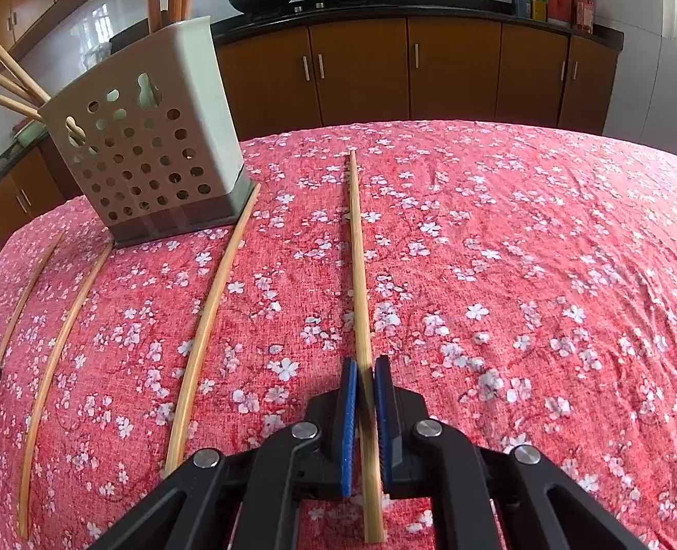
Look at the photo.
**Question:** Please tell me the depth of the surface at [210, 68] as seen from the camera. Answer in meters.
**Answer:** 0.159 m

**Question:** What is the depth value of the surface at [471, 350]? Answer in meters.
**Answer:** 0.128 m

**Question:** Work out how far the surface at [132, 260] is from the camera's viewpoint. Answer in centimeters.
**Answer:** 21.1 cm

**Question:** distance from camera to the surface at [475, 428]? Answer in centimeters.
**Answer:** 10.5 cm

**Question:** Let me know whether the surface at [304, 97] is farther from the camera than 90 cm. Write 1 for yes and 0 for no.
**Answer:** 1

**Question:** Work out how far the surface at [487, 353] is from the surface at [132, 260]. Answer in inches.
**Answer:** 9.7 in

